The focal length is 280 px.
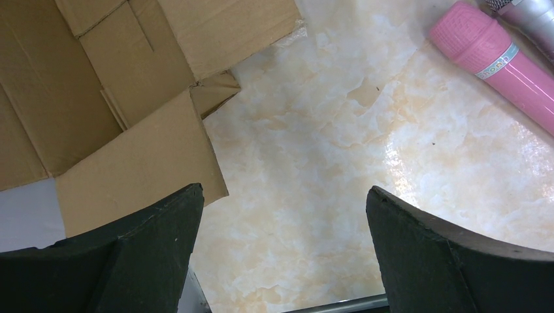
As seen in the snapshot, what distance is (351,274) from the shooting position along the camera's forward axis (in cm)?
36.3

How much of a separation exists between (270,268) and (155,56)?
1.083 feet

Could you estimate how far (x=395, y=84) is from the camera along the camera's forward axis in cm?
31.1

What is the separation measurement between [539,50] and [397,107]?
0.135 m

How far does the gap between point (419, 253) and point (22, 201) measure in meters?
0.401

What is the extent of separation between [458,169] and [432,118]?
0.063 m

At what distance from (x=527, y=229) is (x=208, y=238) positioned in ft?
1.285

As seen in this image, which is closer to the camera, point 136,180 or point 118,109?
point 136,180

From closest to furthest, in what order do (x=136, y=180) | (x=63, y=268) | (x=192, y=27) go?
(x=63, y=268) → (x=192, y=27) → (x=136, y=180)

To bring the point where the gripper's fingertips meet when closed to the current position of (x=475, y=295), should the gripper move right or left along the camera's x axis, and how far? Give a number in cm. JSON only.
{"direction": "right", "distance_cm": 4.4}

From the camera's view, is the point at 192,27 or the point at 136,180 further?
the point at 136,180

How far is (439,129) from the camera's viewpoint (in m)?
0.306

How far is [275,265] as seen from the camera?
39.2 cm

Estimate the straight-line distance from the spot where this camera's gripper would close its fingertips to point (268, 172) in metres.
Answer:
0.221

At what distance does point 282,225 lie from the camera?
37.8 centimetres

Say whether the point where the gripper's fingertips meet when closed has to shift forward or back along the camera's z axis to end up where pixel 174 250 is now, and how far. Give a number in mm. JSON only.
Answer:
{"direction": "back", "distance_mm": 36}

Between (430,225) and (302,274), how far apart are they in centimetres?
32.4

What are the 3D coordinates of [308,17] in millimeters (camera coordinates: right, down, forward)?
(31, -161, 323)

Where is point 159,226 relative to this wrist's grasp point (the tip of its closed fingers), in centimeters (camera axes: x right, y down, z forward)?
(-4.3, 0.5, -5.0)

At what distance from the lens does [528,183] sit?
11.48 inches

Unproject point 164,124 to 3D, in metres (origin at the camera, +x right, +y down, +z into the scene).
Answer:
(-0.102, -0.028, 0.244)

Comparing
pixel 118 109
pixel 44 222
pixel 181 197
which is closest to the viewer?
pixel 181 197

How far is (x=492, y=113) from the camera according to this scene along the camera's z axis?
0.290 metres

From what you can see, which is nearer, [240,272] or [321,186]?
[321,186]

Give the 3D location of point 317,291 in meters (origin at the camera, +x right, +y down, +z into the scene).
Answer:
(0.048, 0.184, 0.381)

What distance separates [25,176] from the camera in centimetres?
28.3

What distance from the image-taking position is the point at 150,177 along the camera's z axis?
249mm
